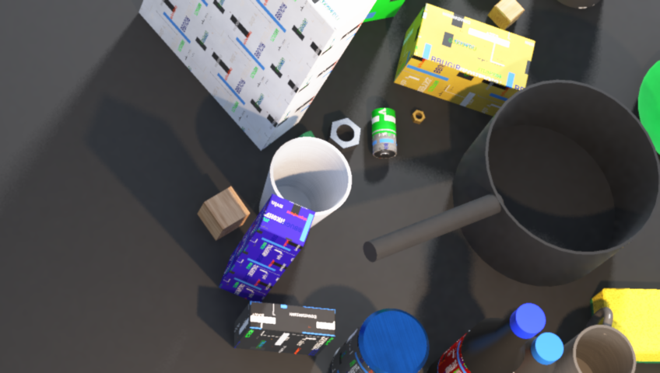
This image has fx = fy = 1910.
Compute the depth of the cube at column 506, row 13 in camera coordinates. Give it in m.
The depth is 2.18 metres.
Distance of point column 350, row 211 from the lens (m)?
I'd say 2.06 metres.
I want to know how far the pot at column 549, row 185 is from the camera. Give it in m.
2.14 metres.
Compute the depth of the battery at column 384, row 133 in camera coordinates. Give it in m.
It's about 2.08 metres away.
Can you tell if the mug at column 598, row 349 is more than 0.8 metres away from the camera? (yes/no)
yes
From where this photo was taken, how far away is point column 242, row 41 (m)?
Close to 1.94 metres.
